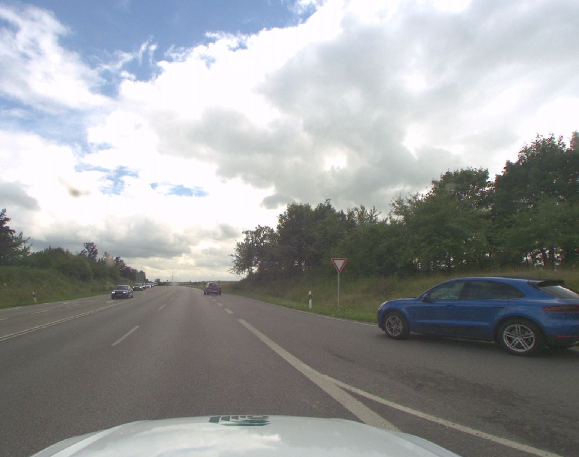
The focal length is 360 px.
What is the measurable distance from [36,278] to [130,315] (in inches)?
1339

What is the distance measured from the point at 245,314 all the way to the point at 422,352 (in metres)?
10.0

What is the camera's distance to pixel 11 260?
4588cm

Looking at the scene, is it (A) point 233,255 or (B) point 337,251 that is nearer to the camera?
(B) point 337,251

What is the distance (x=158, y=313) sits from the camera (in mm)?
16872

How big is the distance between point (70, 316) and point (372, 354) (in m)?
15.0

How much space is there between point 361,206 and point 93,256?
5390cm

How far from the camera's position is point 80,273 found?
5700 centimetres

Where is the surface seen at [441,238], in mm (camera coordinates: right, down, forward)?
(9927, 773, 26321)

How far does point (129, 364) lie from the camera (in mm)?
6195

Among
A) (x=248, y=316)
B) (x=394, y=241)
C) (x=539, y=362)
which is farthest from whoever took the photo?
(x=394, y=241)

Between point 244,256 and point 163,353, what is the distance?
50166mm

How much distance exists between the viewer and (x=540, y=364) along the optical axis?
6772mm

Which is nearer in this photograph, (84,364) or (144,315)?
(84,364)

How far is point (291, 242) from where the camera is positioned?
42292mm

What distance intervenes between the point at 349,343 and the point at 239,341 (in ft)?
8.90

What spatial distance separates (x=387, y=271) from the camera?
94.7ft

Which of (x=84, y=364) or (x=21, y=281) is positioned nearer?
(x=84, y=364)

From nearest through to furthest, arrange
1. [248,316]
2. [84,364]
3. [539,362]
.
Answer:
[84,364] < [539,362] < [248,316]

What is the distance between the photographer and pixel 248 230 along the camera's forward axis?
184 feet

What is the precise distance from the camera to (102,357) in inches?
267

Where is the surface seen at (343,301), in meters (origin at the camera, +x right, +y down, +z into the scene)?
(3.31, 4.66, 23.61)

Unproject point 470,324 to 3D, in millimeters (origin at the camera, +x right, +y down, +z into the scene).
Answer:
(3853, 2096, 8387)
